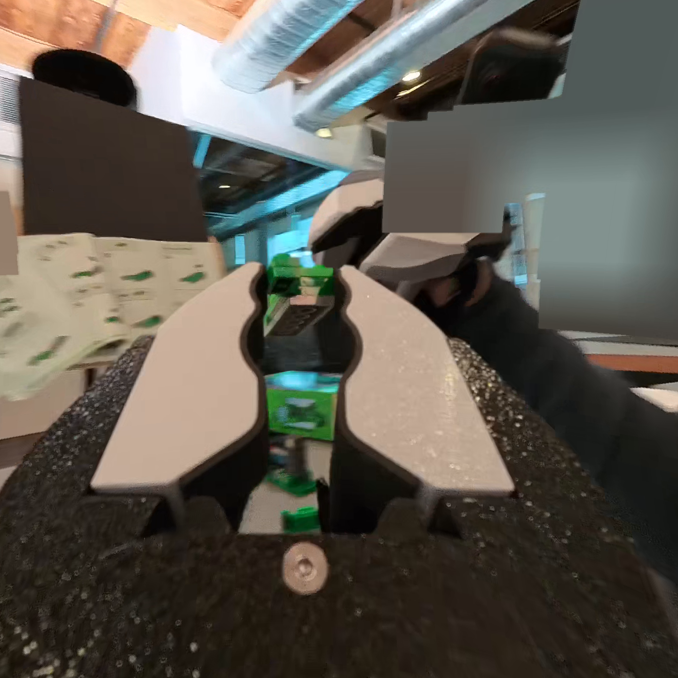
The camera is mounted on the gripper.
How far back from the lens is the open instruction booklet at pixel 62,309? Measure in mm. 441
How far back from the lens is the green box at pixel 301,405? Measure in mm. 662
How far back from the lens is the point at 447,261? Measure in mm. 172
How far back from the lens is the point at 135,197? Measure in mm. 591
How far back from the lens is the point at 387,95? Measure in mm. 4136
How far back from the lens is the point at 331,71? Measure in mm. 3018
